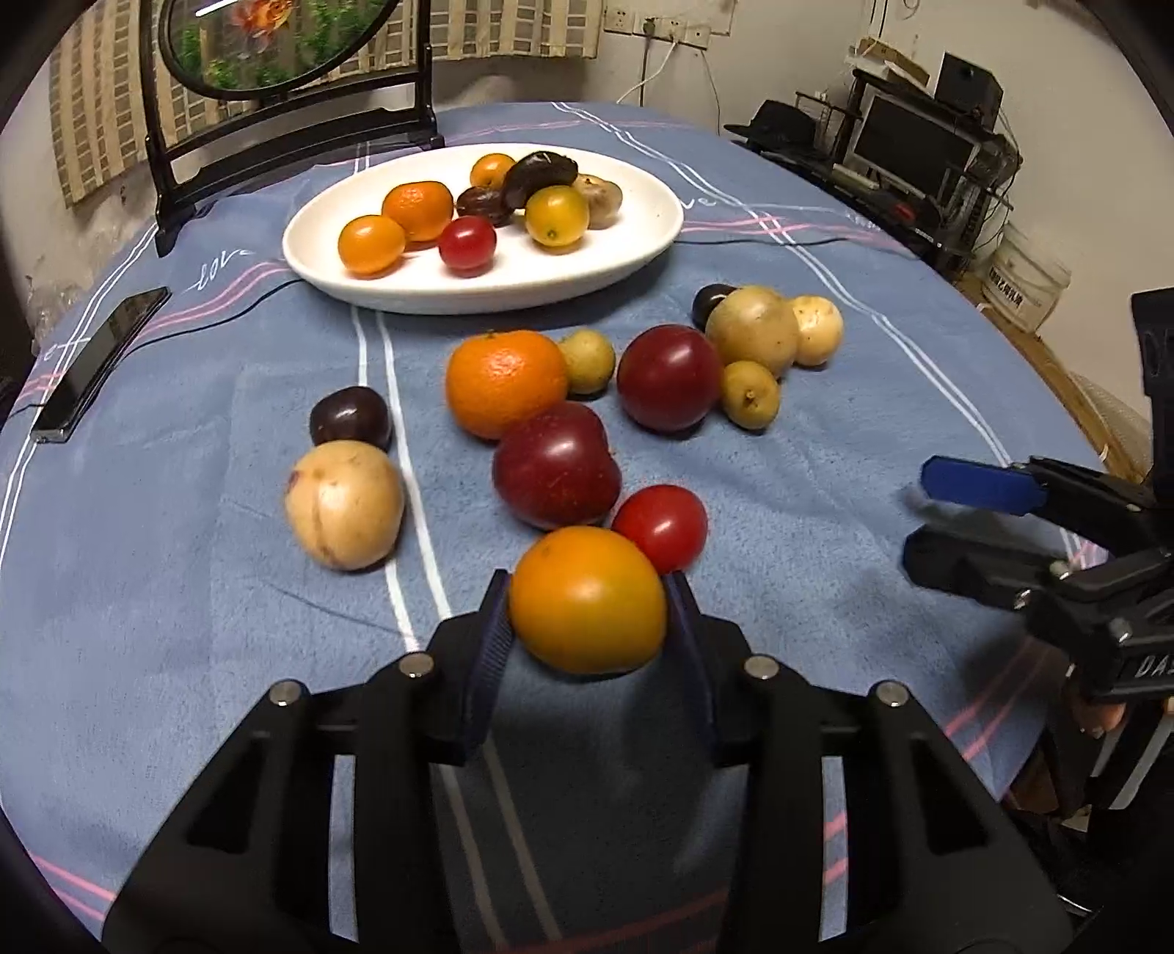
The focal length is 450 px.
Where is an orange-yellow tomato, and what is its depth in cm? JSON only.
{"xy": [588, 607], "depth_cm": 9.8}
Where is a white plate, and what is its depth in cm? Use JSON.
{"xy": [405, 293], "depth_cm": 16.9}
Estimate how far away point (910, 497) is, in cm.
16.6
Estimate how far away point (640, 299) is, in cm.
23.1
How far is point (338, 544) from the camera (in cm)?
11.5
